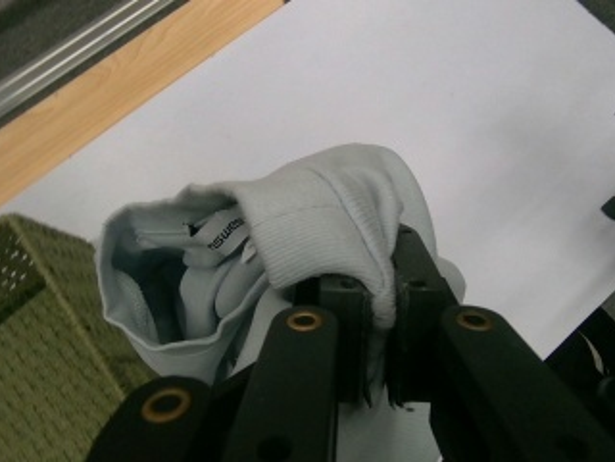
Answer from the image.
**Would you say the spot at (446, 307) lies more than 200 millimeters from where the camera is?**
no

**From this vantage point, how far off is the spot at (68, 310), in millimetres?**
319

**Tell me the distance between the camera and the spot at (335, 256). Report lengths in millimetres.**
89

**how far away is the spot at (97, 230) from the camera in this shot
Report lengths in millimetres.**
453

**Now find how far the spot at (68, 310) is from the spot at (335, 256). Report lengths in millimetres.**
301

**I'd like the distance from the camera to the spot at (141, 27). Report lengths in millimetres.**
566

